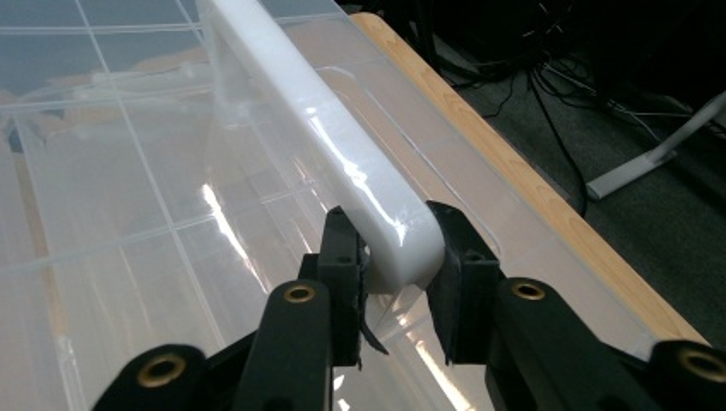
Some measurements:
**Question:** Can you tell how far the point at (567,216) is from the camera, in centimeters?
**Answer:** 39.2 cm.

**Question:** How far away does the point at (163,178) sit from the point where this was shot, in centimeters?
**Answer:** 31.9 cm.

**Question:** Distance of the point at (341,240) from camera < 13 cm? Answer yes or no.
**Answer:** Yes.

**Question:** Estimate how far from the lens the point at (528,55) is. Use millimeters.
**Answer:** 1563 mm.

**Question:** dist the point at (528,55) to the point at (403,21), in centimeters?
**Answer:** 57.0 cm.

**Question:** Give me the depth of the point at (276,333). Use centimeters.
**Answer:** 6.0 cm.

